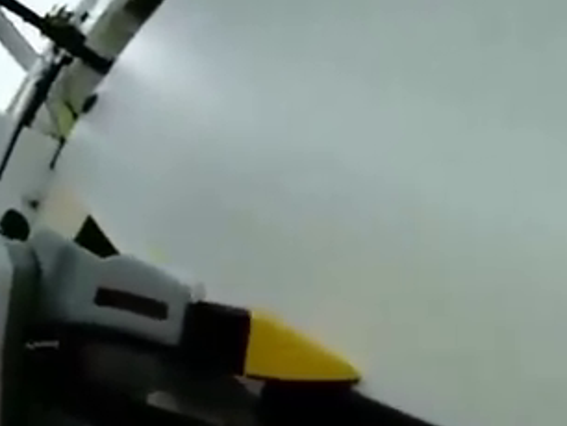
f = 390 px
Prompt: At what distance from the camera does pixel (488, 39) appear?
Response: 0.184 m.

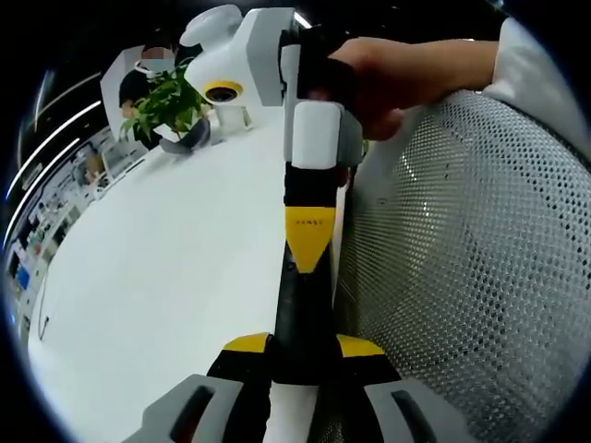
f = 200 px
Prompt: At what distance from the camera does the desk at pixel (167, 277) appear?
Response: 0.173 m.

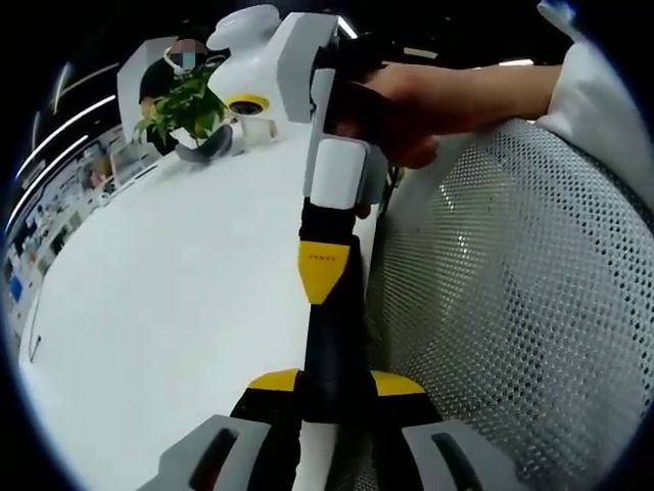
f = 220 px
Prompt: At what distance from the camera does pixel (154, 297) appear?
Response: 0.167 m.

